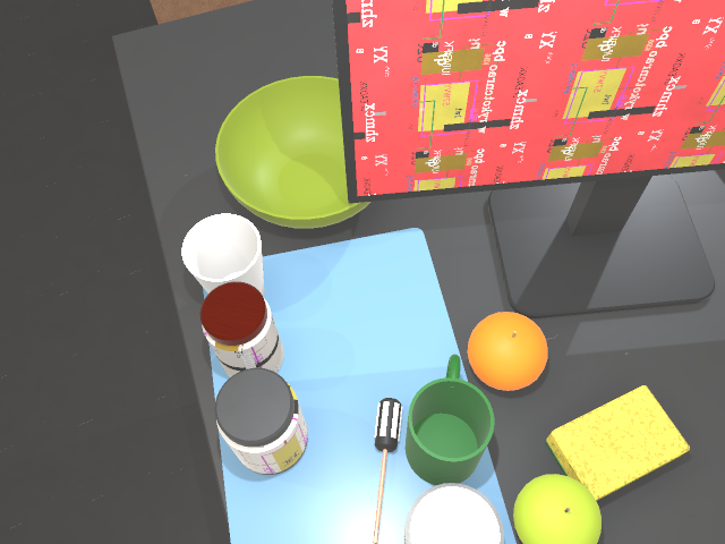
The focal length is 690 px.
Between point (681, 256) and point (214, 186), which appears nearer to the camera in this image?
point (681, 256)

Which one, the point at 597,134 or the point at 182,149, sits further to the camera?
the point at 182,149

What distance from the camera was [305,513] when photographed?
0.634 meters

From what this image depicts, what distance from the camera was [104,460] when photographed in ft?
5.210

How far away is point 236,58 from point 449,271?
0.420 meters

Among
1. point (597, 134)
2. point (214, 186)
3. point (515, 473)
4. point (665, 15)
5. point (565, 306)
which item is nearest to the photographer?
point (665, 15)

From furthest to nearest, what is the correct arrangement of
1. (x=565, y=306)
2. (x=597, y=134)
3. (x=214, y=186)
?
(x=214, y=186) → (x=565, y=306) → (x=597, y=134)

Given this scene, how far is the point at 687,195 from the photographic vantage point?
2.600 ft

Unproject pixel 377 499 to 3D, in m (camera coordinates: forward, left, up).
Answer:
(0.627, -0.014, -0.207)

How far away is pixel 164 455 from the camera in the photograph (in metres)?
1.591

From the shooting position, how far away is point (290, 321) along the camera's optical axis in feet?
2.392

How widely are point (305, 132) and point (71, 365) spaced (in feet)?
3.794

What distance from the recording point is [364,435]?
2.192 feet

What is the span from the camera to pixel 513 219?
0.772 meters

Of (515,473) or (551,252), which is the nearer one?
(515,473)

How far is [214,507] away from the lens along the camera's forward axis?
1531 millimetres

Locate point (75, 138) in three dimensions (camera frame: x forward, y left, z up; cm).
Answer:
(205.4, 85.5, 39.7)

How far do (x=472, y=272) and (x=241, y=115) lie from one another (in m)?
0.318

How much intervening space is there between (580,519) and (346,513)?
8.13 inches

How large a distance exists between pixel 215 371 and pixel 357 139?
28.9 cm

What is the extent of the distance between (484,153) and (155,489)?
1.260 meters

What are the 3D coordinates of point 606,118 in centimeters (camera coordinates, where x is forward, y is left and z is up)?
(57.3, -20.3, 12.8)

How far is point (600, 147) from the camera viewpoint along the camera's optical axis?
23.93 inches
